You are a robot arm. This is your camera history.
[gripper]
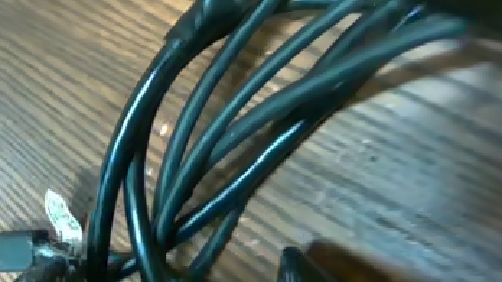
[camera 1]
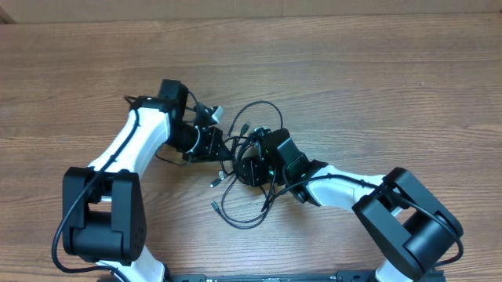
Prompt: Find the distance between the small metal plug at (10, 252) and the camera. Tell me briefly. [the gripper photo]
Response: The estimated depth of the small metal plug at (10, 252) from the camera is 14.9 cm.

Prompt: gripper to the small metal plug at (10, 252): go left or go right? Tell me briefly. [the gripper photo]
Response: Horizontally, the small metal plug at (10, 252) is offset from the gripper to the left.

